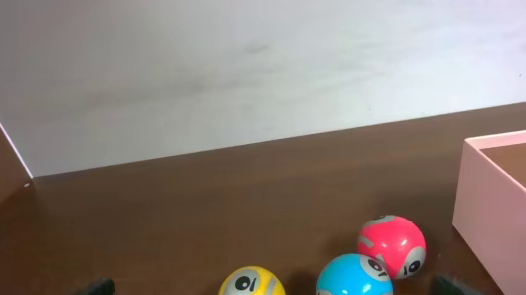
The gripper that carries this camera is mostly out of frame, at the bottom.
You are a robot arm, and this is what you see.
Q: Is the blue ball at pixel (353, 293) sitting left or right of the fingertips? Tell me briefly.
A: Hmm, right.
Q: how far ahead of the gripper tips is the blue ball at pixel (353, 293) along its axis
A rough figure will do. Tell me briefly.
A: Still 10cm.
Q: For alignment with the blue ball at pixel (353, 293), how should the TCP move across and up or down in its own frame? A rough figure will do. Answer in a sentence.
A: It's 6cm right and 10cm down.
